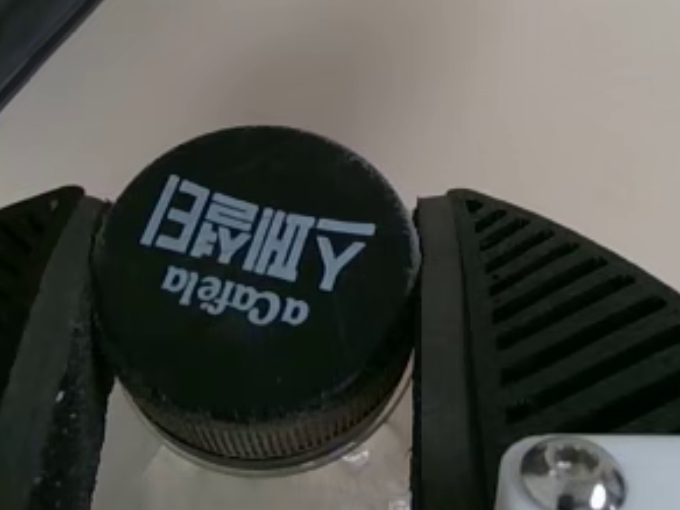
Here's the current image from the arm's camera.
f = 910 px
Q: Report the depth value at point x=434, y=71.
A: Maybe 37.6 cm.
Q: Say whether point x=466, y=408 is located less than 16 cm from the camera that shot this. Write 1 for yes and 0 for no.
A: 1
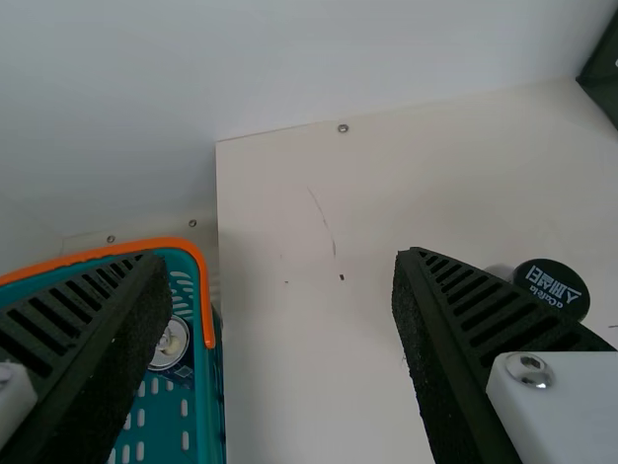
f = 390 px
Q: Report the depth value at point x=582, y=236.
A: Maybe 39.5 cm.
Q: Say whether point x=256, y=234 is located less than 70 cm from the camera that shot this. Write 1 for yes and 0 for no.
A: 1
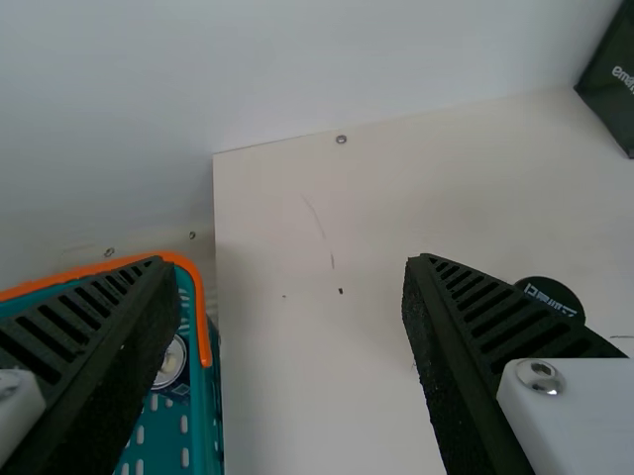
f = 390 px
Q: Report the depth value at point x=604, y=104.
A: Maybe 46.1 cm.
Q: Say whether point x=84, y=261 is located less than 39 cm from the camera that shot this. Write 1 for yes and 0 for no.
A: 0
